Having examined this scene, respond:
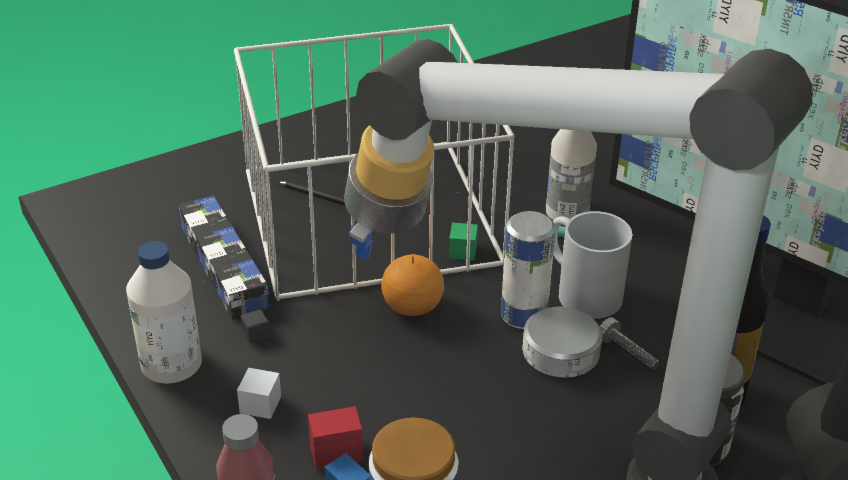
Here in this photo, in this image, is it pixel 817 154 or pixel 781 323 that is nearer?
pixel 817 154

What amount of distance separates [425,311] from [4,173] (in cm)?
194.1

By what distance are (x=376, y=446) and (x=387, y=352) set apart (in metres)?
0.297

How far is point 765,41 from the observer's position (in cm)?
123.6

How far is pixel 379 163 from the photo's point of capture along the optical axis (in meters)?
1.116

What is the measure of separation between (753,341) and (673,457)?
18.7 centimetres

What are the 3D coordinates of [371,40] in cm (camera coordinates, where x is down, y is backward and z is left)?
(-58.1, -353.2, 15.3)

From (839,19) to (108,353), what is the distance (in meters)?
0.839

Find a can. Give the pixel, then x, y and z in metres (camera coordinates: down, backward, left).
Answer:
[562, 342], at (0.110, -1.305, -0.149)

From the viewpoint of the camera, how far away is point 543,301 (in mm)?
1350

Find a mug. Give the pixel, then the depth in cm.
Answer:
(590, 269), 134.5 cm

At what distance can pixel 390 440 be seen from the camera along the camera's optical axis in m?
1.054

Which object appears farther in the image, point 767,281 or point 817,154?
point 767,281

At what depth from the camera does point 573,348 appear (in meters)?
1.298

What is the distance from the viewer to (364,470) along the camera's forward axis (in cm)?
118.2

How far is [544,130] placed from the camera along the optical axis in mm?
1697

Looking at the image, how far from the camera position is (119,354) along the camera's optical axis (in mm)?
1335

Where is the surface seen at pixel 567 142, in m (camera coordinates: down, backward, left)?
(-0.118, -1.464, -0.173)

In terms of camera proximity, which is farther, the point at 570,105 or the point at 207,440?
the point at 207,440
